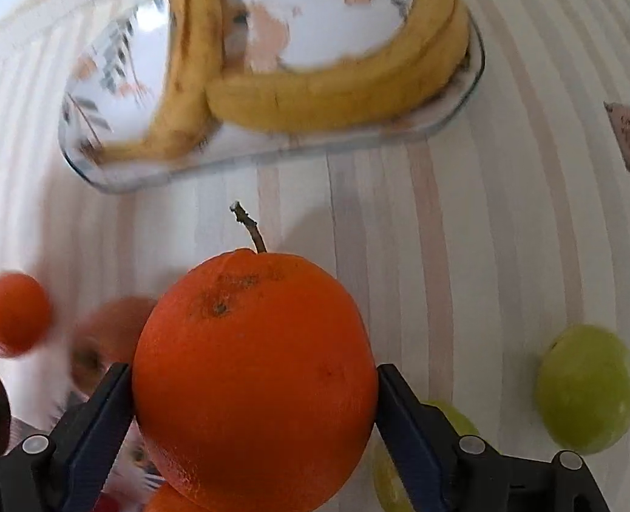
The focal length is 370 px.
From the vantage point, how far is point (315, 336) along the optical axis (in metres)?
0.090

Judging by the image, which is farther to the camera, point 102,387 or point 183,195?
point 183,195

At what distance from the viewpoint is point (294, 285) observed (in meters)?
0.098

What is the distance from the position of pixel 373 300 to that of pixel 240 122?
111mm

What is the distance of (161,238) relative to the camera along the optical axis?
0.207 m

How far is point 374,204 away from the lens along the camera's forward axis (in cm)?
19.2

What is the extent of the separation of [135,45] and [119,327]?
212 mm

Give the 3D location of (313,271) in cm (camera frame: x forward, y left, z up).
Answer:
(10.7, 0.0, -0.4)

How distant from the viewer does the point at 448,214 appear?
18.5 centimetres

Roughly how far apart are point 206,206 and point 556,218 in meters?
0.199

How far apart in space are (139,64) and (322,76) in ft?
0.502

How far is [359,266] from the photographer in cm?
18.7

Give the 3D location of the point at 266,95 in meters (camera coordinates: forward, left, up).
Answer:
(0.166, 0.021, 0.077)

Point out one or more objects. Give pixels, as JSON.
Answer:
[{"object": "stem", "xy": [248, 224]}, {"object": "green apple", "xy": [401, 489]}]

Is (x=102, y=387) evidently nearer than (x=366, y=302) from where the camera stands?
Yes

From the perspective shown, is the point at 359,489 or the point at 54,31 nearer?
the point at 359,489

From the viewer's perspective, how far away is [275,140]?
0.623 ft

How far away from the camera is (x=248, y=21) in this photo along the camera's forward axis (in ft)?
0.712
